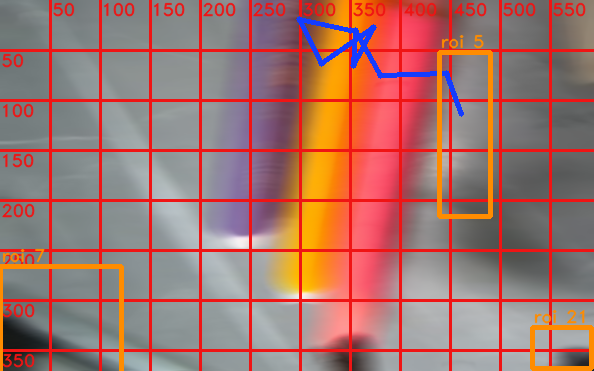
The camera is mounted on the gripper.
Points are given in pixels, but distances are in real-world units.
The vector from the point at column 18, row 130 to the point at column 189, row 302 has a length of 76 mm.
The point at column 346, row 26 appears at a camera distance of 110 mm.
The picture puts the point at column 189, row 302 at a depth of 183 mm.
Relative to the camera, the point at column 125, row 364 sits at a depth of 204 mm.
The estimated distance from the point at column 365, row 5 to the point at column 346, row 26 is 7 mm.
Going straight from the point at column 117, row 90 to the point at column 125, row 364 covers 94 mm.
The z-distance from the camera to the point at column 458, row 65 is 112 mm.
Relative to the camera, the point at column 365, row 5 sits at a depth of 107 mm.
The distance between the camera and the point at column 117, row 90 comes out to 166 mm.
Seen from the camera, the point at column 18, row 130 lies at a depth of 190 mm.
